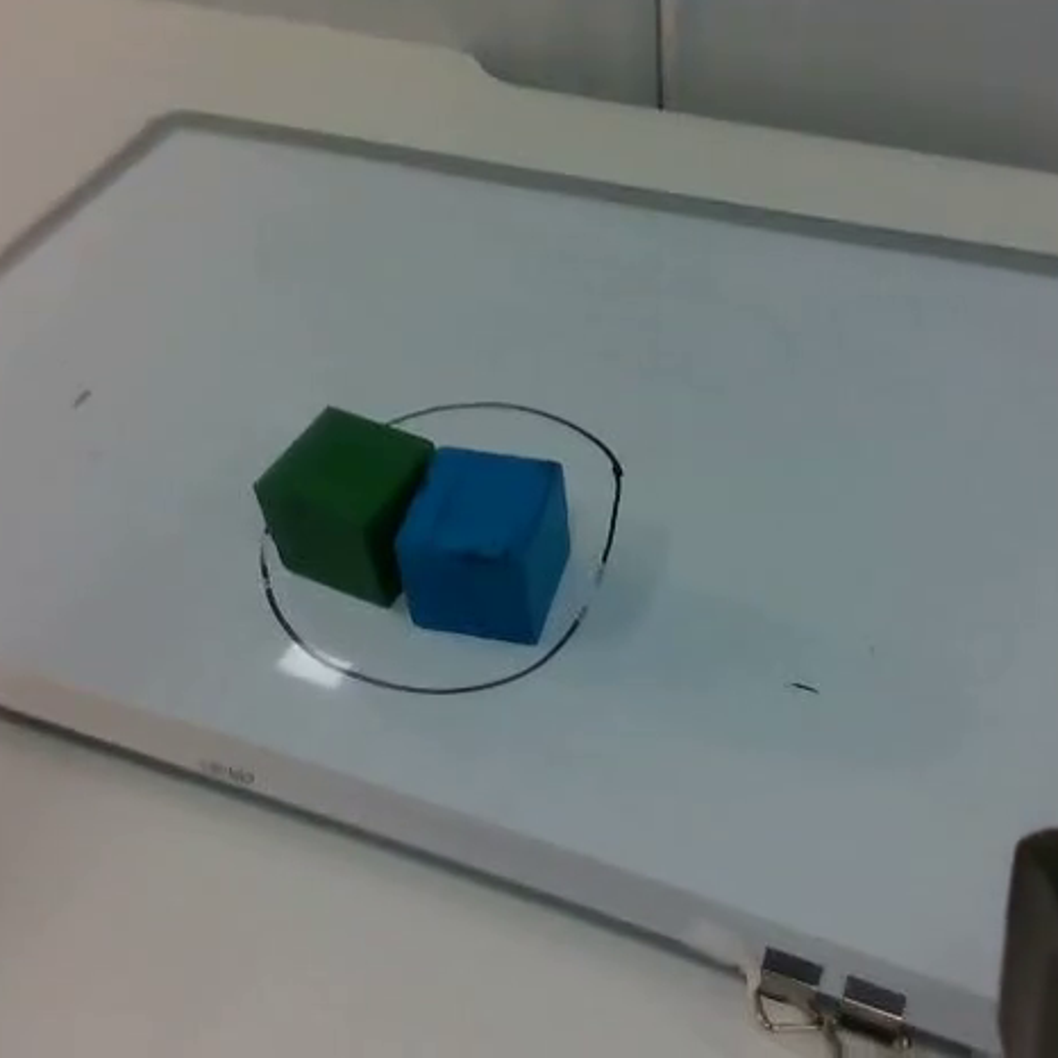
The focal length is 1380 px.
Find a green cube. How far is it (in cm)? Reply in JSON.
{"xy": [339, 491], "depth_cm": 49.9}
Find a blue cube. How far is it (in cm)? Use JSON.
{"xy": [484, 530], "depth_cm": 47.9}
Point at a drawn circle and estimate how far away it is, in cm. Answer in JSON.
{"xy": [353, 639], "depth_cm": 51.6}
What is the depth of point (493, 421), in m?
0.598
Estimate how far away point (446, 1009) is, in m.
0.417
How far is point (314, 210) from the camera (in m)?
0.724
